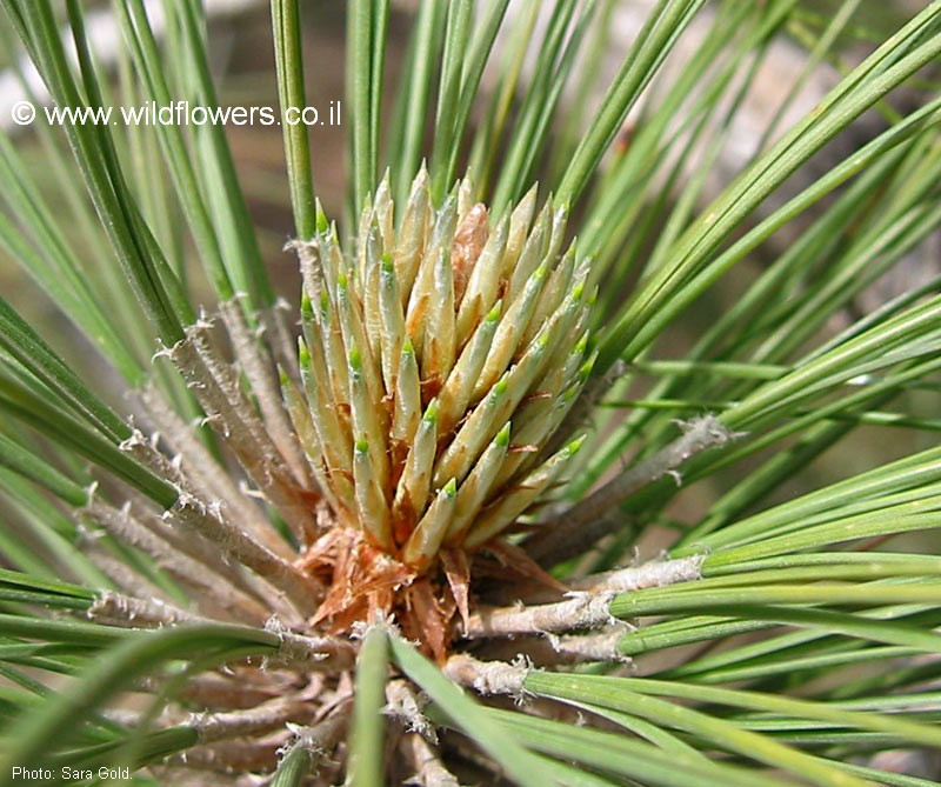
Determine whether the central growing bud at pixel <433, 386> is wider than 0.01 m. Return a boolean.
true
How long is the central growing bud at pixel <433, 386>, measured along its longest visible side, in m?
The actual length of the central growing bud at pixel <433, 386> is close to 0.04 m.
